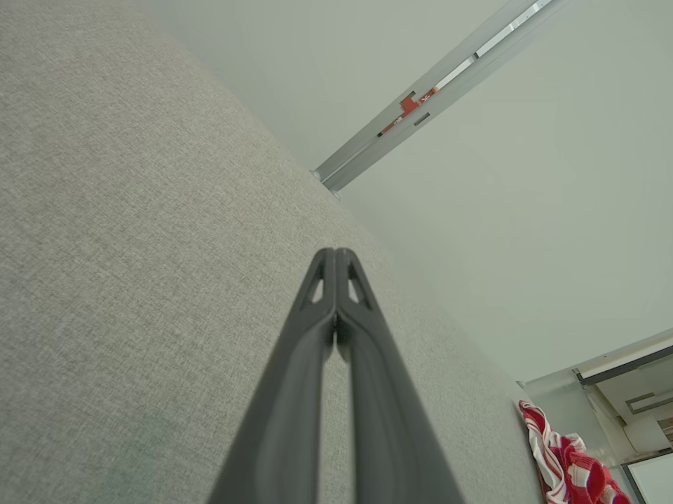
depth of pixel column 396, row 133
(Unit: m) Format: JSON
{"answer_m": 0.699}
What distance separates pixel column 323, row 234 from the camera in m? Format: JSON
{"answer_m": 0.348}
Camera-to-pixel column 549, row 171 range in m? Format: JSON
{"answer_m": 0.721}
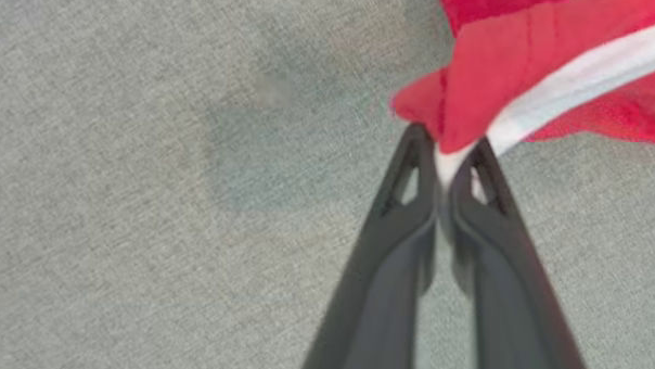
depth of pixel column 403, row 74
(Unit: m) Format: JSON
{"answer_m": 0.205}
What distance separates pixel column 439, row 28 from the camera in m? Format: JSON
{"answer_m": 0.198}
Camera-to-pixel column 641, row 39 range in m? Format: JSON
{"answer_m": 0.101}
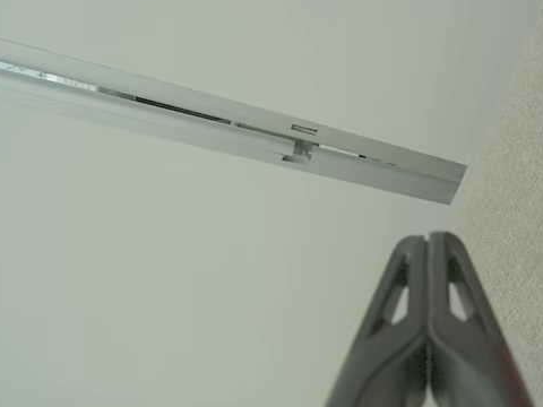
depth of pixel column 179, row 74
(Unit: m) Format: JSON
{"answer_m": 0.767}
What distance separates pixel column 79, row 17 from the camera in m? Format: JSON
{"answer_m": 0.746}
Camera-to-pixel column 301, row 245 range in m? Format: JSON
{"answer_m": 0.889}
